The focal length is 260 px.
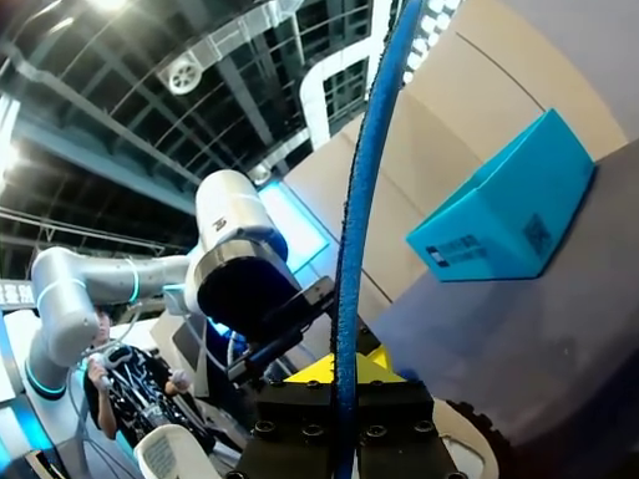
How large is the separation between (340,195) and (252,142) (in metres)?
4.85

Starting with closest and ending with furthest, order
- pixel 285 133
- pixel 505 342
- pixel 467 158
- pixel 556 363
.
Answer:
pixel 556 363 → pixel 505 342 → pixel 467 158 → pixel 285 133

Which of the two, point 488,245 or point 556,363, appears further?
point 488,245

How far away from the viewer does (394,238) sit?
6.440ft

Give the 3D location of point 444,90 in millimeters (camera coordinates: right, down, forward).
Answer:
(1025, -1321, 1814)

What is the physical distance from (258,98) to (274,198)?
3.97m

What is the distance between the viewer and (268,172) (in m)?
6.35

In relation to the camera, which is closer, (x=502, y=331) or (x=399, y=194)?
(x=502, y=331)

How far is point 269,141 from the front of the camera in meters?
5.96

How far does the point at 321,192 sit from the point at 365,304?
3.095 ft

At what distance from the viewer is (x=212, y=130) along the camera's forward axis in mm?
4916

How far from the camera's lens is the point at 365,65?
5060 mm

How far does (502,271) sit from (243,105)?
5.47 metres

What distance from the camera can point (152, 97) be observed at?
10.954 ft

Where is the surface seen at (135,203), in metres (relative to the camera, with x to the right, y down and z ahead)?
(-3.967, -0.840, 4.580)

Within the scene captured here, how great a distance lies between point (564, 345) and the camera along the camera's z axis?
0.13m

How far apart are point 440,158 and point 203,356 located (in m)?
2.48

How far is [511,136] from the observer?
1587 mm

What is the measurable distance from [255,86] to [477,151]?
4258 millimetres

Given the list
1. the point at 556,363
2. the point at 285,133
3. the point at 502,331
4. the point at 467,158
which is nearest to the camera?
the point at 556,363

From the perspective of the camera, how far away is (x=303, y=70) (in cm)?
430.5

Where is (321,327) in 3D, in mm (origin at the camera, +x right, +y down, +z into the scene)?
(12, 715, 2046)

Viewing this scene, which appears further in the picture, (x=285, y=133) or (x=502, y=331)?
(x=285, y=133)
